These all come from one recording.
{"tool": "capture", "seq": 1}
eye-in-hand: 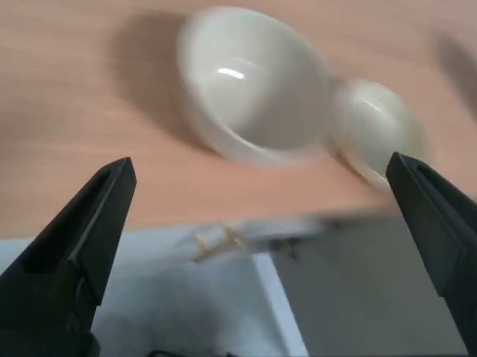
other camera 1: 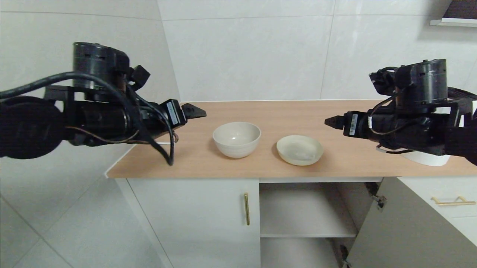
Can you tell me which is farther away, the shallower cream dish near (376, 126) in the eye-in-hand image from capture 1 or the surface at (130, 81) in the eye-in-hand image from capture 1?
The shallower cream dish near (376, 126) in the eye-in-hand image from capture 1

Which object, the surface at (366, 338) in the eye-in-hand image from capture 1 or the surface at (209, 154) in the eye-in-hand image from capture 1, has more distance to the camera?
The surface at (366, 338) in the eye-in-hand image from capture 1

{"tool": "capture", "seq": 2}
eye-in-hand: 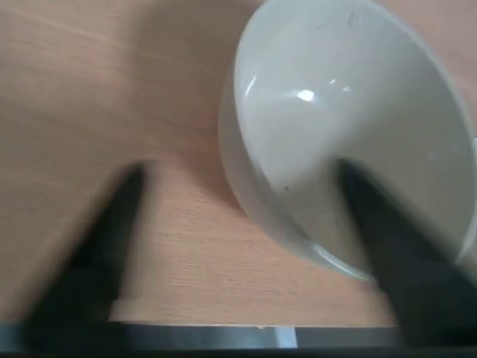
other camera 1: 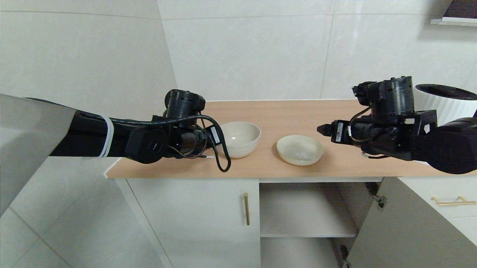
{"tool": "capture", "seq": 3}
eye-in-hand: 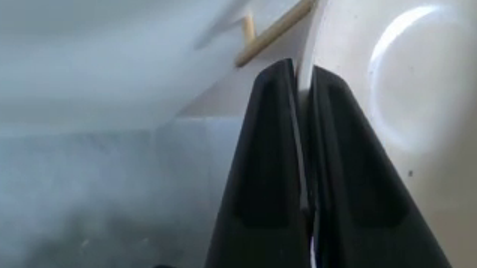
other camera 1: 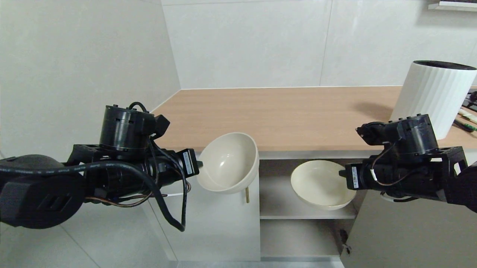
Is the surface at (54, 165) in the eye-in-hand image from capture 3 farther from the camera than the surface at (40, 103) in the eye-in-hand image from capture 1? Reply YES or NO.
YES

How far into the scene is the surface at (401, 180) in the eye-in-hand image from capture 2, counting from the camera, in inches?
7.6 in

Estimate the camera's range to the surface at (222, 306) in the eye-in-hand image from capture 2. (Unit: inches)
7.4 in

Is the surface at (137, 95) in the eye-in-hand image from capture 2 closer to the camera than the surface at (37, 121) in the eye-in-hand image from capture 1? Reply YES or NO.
YES

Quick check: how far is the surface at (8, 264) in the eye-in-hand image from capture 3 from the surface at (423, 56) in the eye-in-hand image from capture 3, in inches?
31.3 in

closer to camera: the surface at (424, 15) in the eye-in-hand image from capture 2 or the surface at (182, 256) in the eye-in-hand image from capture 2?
The surface at (182, 256) in the eye-in-hand image from capture 2

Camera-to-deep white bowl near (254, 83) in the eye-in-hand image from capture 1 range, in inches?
14.0 in

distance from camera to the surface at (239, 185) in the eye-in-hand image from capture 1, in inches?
13.0 in

